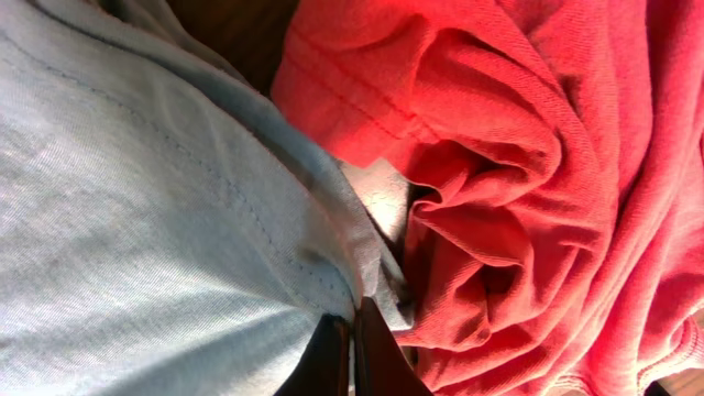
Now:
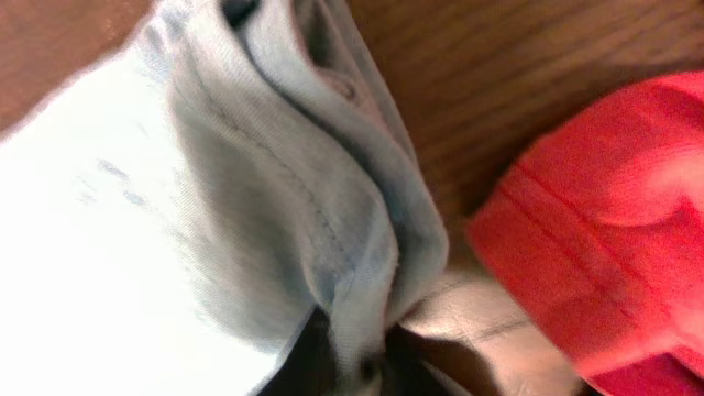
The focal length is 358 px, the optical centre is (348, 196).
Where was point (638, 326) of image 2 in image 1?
[371, 118]
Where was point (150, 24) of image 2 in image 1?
out of view
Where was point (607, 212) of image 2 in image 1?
[337, 41]
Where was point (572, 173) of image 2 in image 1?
[315, 18]
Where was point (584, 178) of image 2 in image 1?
[322, 20]
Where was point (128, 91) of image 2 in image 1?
out of view
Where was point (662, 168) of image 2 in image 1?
out of view
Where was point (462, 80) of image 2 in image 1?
out of view
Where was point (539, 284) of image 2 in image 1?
[304, 108]
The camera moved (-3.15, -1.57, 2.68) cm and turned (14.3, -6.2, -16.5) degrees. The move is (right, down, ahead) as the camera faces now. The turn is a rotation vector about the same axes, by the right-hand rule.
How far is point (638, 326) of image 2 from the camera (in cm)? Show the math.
In image 1: (371, 118)
Lens distortion: small
Without the rotation = (371, 118) rotated by (-14.3, 6.2, 16.5) degrees = (418, 222)
Parallax in x = 418 - 638 = -220 px
Pixels from centre = 418 - 348 = 70 px
Depth = (focal length * move right - pixels from centre * move ahead) / parallax = (358 * (-3.15) - 70 * 2.68) / (-220) = (-1127.7 - 187.6) / (-220) = -1315.3 / (-220) = 6.0 cm
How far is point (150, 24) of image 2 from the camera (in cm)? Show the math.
In image 1: out of view, so can't triangulate
Depth by eye: about 8.4 cm
